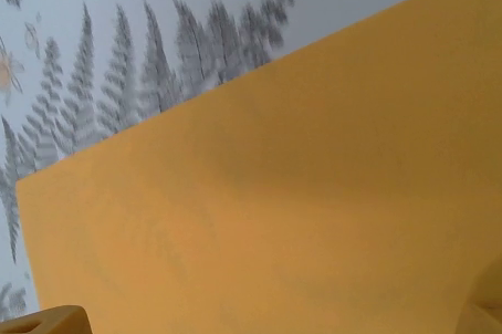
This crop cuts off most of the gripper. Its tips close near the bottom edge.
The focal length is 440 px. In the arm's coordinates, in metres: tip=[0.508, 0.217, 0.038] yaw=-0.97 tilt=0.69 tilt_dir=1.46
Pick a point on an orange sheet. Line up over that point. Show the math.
Orange sheet: pixel (270, 249)
Where the gripper would land: (319, 299)
Offset right in the image ≈ -0.014 m
Offset up in the image ≈ 0.012 m
Image right, in the arm's axes = (cos(yaw), sin(yaw)) = (cos(-0.97), sin(-0.97)) = (0.565, -0.825)
Image up, in the arm's axes = (-sin(yaw), cos(yaw)) = (0.825, 0.565)
Move = offset right × image right + offset up × image up = -0.014 × (0.565, -0.825) + 0.012 × (0.825, 0.565) = (0.002, 0.018) m
Goal = tip + move = (0.508, 0.217) + (0.002, 0.018) = (0.510, 0.235) m
Length of the move = √(0.002² + 0.018²) = 0.018 m
Lined up before the move (within 0.02 m)? 0.018 < 0.02, so yes
